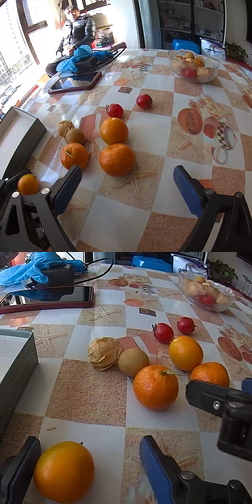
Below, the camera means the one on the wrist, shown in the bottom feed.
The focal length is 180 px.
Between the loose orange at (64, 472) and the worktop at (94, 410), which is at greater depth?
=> the worktop
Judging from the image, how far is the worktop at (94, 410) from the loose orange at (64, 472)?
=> 0.064 m
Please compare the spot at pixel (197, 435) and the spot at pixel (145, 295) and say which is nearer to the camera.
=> the spot at pixel (197, 435)
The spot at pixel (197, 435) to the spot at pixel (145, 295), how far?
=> 0.260 m
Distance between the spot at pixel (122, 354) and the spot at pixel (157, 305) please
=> 0.170 m
